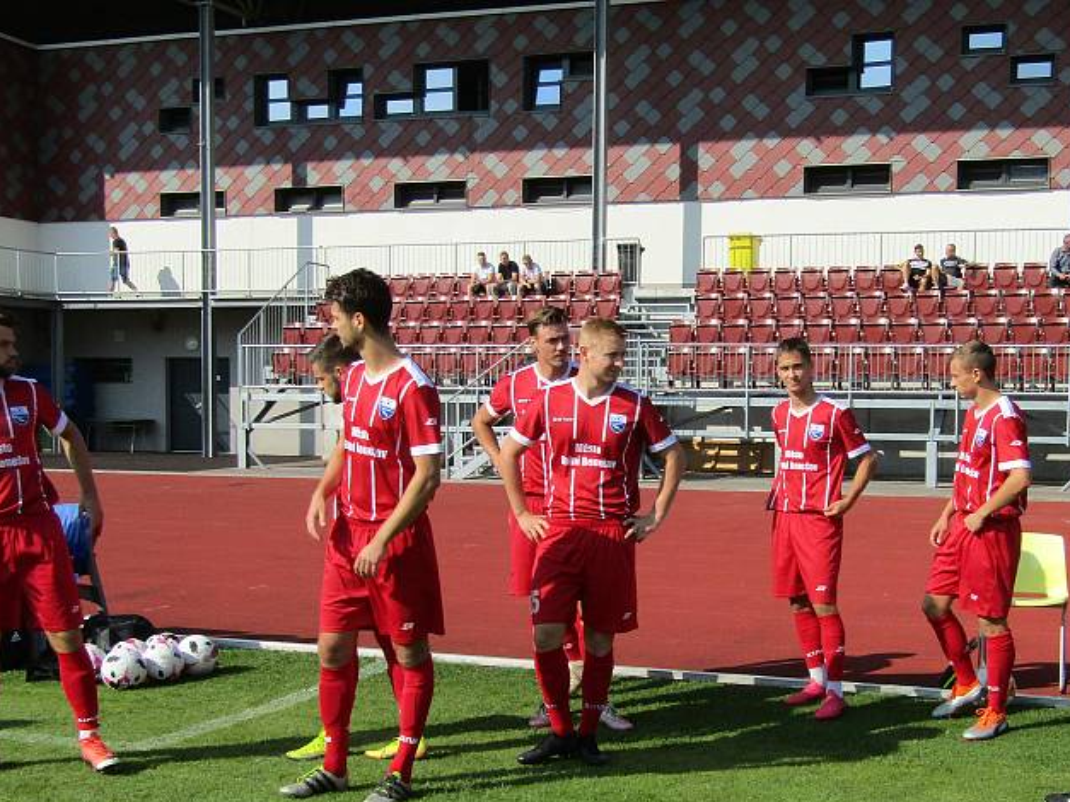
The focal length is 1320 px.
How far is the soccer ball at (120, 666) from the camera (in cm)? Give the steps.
Edges: (98, 669), (146, 669)
Actual span ≈ 26.0 cm
Span in pixels = 146 − 98 = 48 px
Distance from the camera = focal length × actual span / span in pixels = 1320 × 26.0 / 48 = 715.0 cm
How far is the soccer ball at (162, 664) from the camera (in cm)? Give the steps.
Edges: (142, 661), (183, 661)
Actual span ≈ 22.8 cm
Span in pixels = 183 − 142 = 41 px
Distance from the camera = focal length × actual span / span in pixels = 1320 × 22.8 / 41 = 734.0 cm
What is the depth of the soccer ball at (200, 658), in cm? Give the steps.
Edges: (197, 634), (197, 676)
Actual span ≈ 23.9 cm
Span in pixels = 676 − 634 = 42 px
Distance from the camera = focal length × actual span / span in pixels = 1320 × 23.9 / 42 = 751.1 cm
